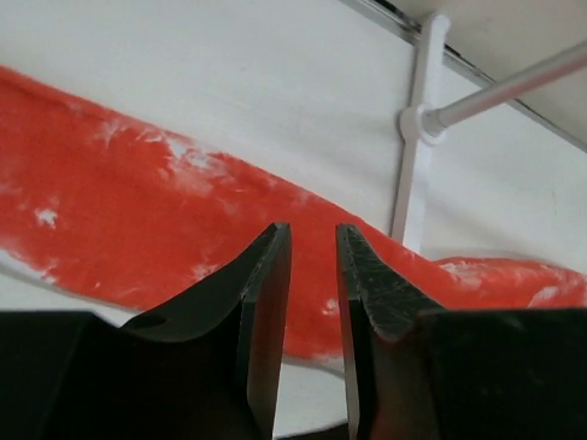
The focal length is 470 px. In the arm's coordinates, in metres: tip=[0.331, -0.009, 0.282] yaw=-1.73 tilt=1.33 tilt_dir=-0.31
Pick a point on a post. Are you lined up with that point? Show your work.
Post: pixel (416, 129)
Going straight down, the gripper lands at: (132, 316)
Offset right in the image ≈ 0.286 m
Offset up in the image ≈ 0.232 m
Image right, in the arm's axes = (cos(yaw), sin(yaw)) = (cos(-1.73), sin(-1.73)) = (-0.159, -0.987)
Image up, in the arm's axes = (-sin(yaw), cos(yaw)) = (0.987, -0.159)
Move = offset right × image right + offset up × image up = 0.286 × (-0.159, -0.987) + 0.232 × (0.987, -0.159) = (0.184, -0.319) m
Target = tip + move = (0.331, -0.009) + (0.184, -0.319) = (0.515, -0.328) m
Distance to move = √(0.184² + (-0.319)²) = 0.368 m
Lined up (within 0.02 m)? 0.368 ≥ 0.02, so no
